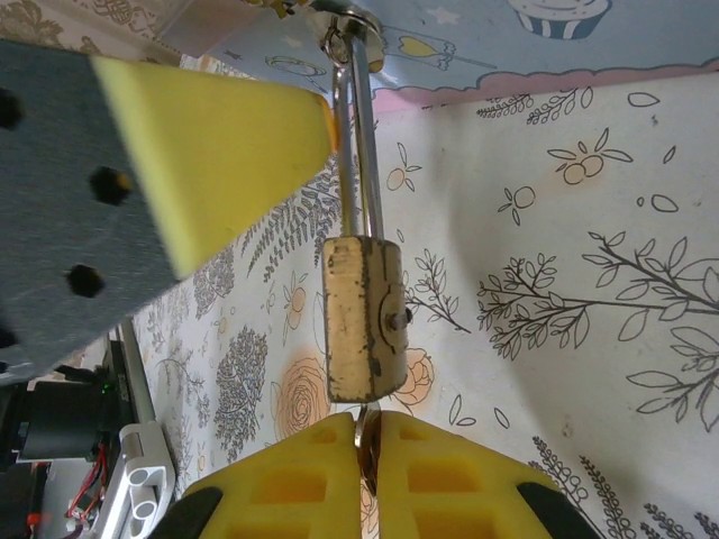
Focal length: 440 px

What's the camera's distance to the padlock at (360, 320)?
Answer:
0.070 metres
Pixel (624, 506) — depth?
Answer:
0.077 metres
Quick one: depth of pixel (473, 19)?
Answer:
0.086 metres
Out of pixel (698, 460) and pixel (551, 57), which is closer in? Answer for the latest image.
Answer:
pixel (698, 460)
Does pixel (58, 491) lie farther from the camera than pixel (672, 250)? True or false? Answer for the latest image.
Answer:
true
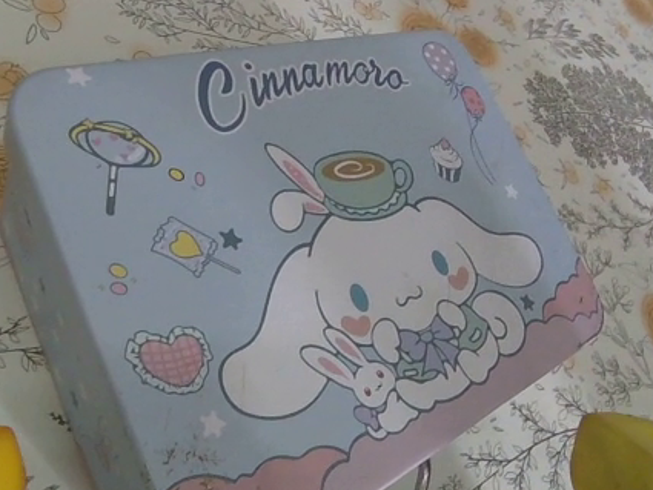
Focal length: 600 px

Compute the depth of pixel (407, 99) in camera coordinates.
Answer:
0.209 metres
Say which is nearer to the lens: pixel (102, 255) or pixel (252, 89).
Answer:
pixel (102, 255)
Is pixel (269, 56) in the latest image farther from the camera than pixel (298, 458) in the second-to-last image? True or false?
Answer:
true
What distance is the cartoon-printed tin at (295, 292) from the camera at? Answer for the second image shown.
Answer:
0.158 metres
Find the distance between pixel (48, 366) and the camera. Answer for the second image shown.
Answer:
0.187 metres
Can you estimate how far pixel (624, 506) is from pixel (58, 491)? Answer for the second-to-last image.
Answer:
0.712 metres
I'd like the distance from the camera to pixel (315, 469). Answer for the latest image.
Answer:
0.143 metres
